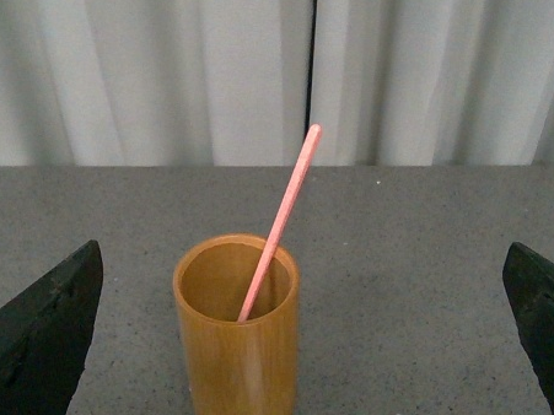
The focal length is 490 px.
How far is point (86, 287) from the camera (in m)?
0.09
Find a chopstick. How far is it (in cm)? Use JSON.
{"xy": [280, 217], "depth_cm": 32.3}
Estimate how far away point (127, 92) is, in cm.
61.6
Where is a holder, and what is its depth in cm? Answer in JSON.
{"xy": [237, 335], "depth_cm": 28.3}
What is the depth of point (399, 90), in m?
0.63
